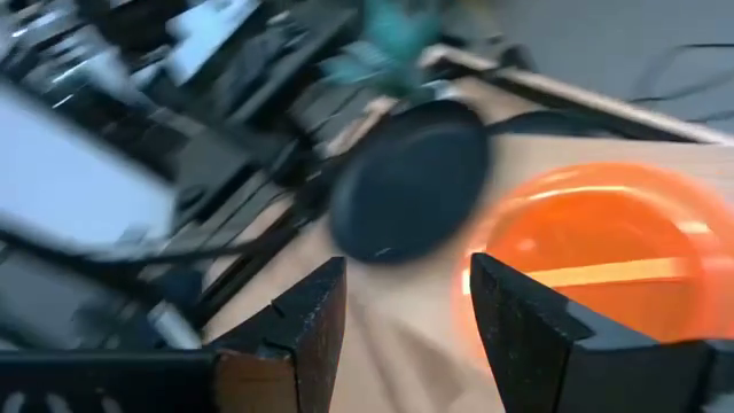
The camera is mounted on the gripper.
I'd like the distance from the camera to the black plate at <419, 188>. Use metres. Around 0.348 metres.
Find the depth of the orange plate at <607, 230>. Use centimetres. The depth is 24.0 centimetres.
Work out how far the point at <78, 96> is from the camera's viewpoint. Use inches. The depth is 116.2 inches.
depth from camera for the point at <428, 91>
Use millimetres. Estimated at 586 millimetres.
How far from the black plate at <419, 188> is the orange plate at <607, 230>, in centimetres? approx 15.8 centimetres
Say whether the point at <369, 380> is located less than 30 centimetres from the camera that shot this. No.
